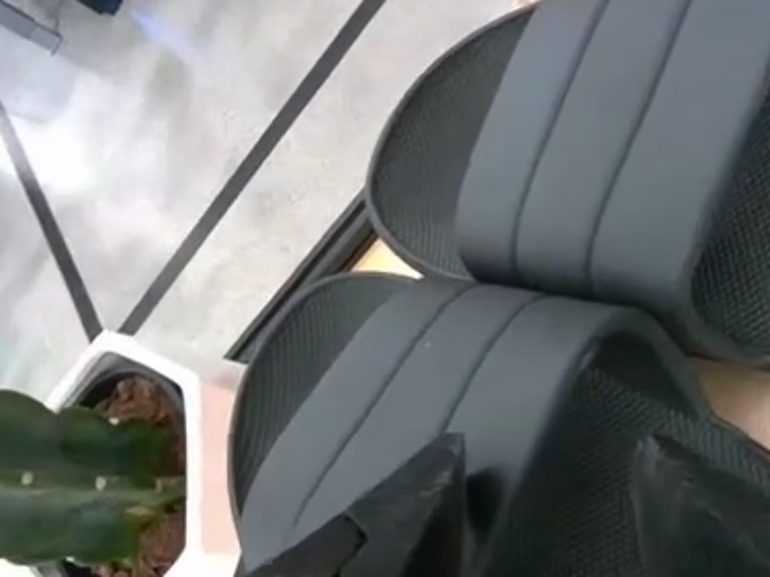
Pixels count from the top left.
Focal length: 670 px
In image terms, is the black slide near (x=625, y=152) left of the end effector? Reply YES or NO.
NO

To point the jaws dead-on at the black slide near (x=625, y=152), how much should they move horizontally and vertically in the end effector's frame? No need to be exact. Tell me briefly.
Shift 2 cm right and 5 cm up.

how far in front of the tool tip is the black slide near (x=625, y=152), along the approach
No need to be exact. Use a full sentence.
Moving straight along its axis, the tool tip reaches the level of the black slide near (x=625, y=152) after 4 cm.

